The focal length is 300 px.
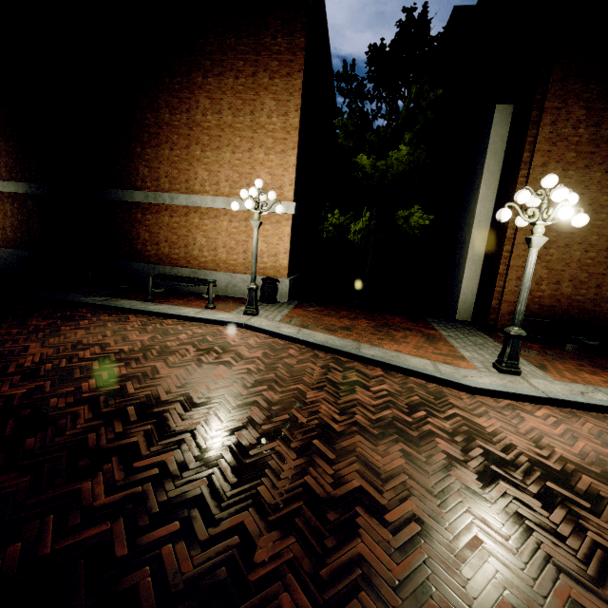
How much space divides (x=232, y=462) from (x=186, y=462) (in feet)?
1.48

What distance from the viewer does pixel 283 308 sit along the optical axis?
394 inches

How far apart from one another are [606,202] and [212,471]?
41.3ft

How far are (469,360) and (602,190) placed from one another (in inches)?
296

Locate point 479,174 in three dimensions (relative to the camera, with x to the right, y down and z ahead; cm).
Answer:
(603, -446, 1045)

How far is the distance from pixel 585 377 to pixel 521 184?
20.6ft

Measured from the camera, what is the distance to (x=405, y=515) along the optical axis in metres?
2.67

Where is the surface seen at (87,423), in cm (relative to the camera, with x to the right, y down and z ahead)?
(-250, 138, 352)

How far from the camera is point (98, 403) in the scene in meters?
3.94

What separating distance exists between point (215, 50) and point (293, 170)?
4621 millimetres

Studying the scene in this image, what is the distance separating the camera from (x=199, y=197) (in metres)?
10.9

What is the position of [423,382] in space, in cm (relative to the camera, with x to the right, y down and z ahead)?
(216, 142, 551)

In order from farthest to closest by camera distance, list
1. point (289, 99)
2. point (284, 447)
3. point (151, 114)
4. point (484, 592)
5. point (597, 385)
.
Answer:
point (151, 114) > point (289, 99) > point (597, 385) > point (284, 447) > point (484, 592)

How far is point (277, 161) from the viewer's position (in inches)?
407

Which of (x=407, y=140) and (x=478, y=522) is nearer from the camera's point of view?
(x=478, y=522)

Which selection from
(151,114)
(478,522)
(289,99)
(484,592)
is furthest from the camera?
(151,114)

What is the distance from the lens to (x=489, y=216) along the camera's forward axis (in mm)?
10305

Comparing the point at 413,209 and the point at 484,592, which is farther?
the point at 413,209

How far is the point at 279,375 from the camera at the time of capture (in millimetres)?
5242

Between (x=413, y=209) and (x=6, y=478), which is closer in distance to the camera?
(x=6, y=478)

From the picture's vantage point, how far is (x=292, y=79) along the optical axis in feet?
32.2

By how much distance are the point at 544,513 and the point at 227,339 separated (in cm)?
576

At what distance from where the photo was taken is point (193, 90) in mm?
10367
